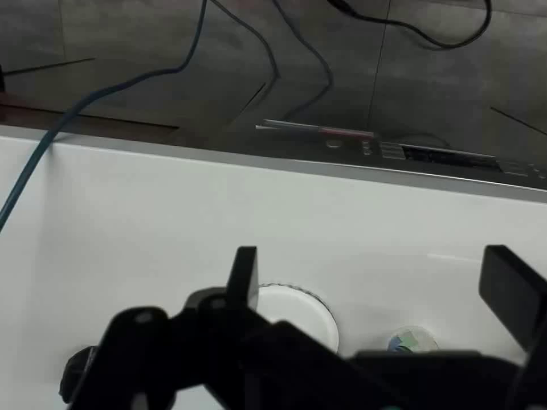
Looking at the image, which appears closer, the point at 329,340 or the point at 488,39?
the point at 329,340

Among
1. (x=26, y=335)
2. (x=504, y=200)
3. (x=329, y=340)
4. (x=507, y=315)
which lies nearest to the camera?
(x=507, y=315)

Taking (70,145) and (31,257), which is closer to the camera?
(70,145)

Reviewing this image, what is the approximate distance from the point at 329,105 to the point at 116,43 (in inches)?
27.39

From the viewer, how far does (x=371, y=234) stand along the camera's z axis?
459 millimetres

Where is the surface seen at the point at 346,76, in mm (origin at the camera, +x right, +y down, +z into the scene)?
(223, -395, 1271)

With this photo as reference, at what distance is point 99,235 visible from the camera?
0.493 meters

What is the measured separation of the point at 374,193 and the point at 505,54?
104.7cm

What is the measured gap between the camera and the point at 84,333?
1.839ft

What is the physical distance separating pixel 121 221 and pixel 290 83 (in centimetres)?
93.5

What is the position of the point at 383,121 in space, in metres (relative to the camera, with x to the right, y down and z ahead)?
(0.347, -0.264, 1.307)

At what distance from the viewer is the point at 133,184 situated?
0.461 m

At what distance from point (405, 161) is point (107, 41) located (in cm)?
118.2

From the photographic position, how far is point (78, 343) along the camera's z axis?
56.8cm

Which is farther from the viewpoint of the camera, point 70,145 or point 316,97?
point 316,97

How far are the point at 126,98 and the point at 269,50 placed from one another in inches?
18.67

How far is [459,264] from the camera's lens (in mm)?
464

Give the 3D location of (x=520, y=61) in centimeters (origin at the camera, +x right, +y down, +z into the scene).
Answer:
(72.8, -42.3, 120.3)

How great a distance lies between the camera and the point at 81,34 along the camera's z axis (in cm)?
134.7

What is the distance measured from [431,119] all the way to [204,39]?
742 mm

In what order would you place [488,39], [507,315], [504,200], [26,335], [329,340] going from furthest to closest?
[488,39], [26,335], [329,340], [504,200], [507,315]

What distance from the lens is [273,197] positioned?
452 millimetres

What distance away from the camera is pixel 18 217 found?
0.493 metres
